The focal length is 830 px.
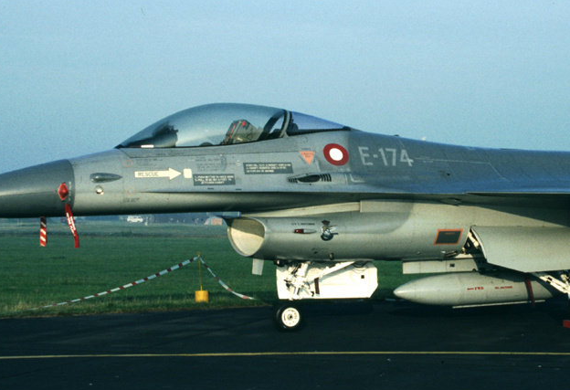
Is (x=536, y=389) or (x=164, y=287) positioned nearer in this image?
(x=536, y=389)

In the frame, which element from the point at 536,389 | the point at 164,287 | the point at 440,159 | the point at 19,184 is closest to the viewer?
the point at 536,389

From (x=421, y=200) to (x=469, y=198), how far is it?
74 centimetres

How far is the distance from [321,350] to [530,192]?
155 inches

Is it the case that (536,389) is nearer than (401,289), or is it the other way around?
(536,389)

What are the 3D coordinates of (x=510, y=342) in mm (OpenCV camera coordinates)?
(3159, 2073, 11515)

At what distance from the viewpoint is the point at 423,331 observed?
12.8 metres

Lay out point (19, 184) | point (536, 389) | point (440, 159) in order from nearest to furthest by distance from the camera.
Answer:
point (536, 389) < point (19, 184) < point (440, 159)

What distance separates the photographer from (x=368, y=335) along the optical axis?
12.4 metres

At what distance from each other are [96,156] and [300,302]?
13.1 ft

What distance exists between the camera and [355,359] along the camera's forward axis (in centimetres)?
1032

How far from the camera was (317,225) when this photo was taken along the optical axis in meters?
12.5

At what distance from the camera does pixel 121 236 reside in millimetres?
75131

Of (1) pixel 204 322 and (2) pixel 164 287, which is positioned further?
(2) pixel 164 287

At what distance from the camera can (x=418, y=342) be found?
11.6 m

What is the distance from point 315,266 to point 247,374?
385cm

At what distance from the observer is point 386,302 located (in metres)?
17.2

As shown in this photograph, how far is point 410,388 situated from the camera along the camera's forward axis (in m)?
8.43

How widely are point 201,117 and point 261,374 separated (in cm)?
444

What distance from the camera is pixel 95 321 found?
588 inches

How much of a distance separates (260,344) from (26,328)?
4456 millimetres

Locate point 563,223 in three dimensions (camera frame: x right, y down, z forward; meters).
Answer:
(4.57, 0.48, 13.30)

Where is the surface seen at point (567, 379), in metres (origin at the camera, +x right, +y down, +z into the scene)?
(3.00, 1.97, 8.66)
